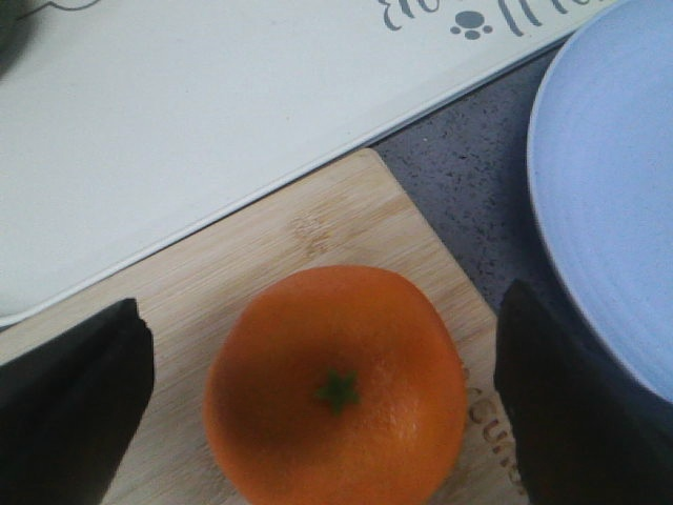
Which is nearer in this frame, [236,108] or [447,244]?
[447,244]

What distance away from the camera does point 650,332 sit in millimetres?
194

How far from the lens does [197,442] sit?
0.178 meters

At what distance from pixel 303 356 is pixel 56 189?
0.532ft

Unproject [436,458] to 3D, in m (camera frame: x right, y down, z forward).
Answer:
(0.024, 0.055, 0.125)

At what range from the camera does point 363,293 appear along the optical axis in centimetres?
14.2

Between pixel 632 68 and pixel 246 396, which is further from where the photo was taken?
pixel 632 68

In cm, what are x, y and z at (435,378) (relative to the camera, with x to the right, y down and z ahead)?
(2.5, 3.8, 13.1)

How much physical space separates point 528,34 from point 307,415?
222 mm

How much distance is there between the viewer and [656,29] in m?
0.243

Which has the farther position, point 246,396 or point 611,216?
point 611,216

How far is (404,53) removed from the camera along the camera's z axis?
0.850 ft

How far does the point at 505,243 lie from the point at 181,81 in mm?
172

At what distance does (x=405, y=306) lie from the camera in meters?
0.141

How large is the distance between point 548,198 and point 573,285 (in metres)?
0.039

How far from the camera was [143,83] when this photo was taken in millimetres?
256

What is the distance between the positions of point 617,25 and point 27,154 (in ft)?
0.903

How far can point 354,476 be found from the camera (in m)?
0.119

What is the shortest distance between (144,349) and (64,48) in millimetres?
228

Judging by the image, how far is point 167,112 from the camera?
0.248m

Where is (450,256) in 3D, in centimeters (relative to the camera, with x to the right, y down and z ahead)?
(4.4, 1.0, 20.1)

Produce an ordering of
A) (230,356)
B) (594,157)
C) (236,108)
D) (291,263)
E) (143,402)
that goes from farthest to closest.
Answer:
(236,108) → (594,157) → (291,263) → (230,356) → (143,402)

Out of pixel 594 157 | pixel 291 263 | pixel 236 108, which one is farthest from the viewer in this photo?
pixel 236 108
